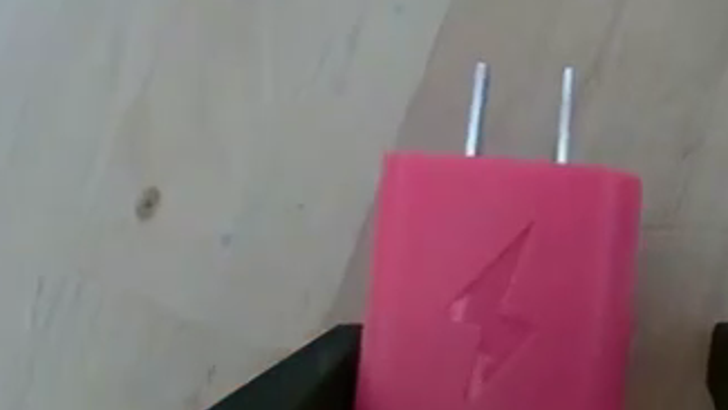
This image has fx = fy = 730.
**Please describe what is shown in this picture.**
A pink-red plug with two metal prongs and a lightning bolt symbol is seen against a pale, wood-like surface, with dark gripper parts visible at the lower edge.

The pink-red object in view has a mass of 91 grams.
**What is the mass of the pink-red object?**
The pink-red object has a mass of 91 grams.

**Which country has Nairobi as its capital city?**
Nairobi is the capital city of Kenya.

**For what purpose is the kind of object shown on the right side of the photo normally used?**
Drawing power from an electrical outlet

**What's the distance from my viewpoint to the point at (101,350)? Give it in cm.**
13.0cm

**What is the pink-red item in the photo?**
A power plug or charger block

